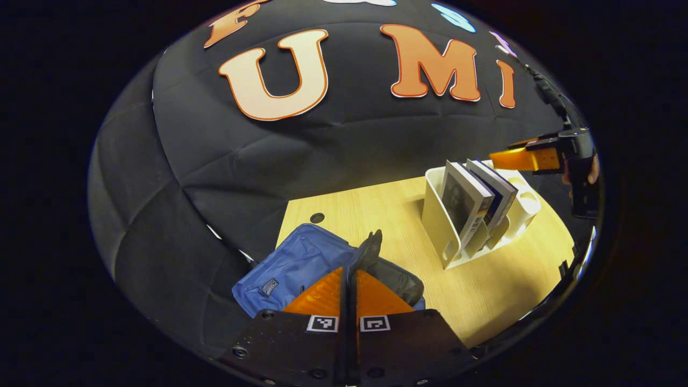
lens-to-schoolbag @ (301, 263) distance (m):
0.364
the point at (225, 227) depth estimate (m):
0.660
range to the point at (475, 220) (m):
0.271
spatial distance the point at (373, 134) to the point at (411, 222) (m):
0.350
